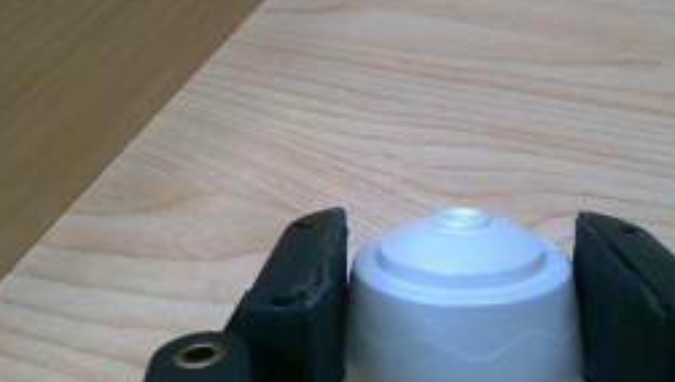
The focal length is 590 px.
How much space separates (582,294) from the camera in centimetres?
8.3

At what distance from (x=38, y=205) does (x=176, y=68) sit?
0.211 ft

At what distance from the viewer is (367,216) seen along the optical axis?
0.16 metres

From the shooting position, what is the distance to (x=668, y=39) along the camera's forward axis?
186 mm

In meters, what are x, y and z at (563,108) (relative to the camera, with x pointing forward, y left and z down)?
(0.173, -0.069, -0.025)

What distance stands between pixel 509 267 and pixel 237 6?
7.26 inches

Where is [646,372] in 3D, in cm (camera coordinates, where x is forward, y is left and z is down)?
(6.5, -3.7, 2.2)

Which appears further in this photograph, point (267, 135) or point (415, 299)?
point (267, 135)

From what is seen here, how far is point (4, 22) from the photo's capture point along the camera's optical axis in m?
0.16

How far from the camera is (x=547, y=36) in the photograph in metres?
0.20

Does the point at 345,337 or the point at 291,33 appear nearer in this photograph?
the point at 345,337

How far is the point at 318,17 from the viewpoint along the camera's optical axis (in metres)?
0.23

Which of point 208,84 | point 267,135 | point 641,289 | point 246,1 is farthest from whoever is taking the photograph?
point 246,1

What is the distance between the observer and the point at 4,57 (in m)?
0.16

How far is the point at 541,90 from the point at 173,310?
12.6cm

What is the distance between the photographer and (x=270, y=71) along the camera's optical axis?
0.698 ft

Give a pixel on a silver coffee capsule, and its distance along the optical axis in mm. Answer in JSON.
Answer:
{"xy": [466, 348], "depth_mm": 72}

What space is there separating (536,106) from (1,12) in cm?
14.5
